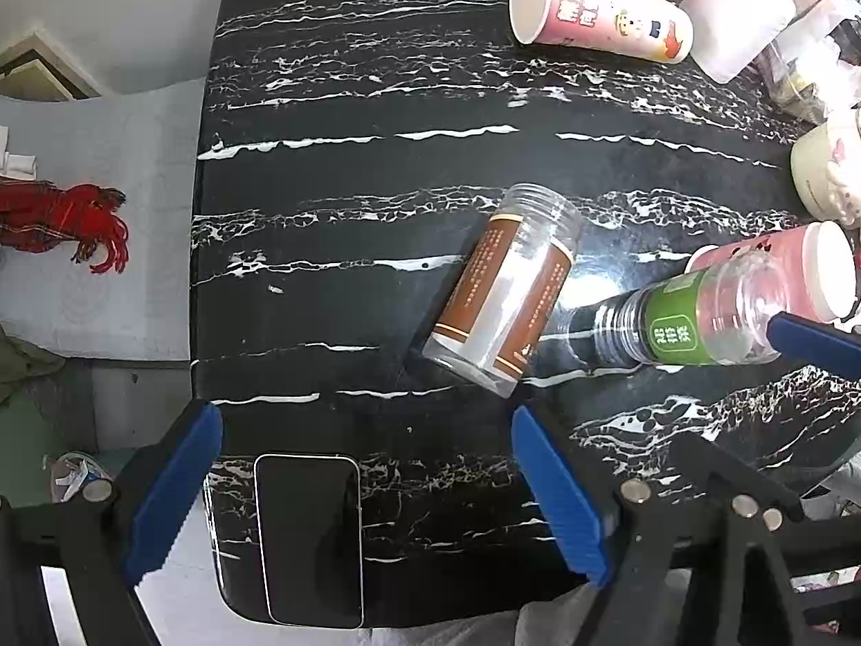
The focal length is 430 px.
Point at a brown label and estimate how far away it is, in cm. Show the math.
Location: (482, 279)
Edges: (448, 337), (509, 214)
Apparent size = sqrt((509 - 448)^2 + (337 - 214)^2) = 137 px
Actual size: about 8.1 cm
Depth = focal length * actual size / apparent size = 430 * 8.1 / 137 = 25.4 cm
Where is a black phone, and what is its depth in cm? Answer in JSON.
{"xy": [314, 538], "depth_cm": 26.1}
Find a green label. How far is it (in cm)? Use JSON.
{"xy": [687, 321], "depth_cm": 19.0}
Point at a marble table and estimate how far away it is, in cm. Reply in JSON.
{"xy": [342, 185], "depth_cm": 30.8}
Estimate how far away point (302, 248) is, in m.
0.301
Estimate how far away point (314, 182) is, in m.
0.309
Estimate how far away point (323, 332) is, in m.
0.291
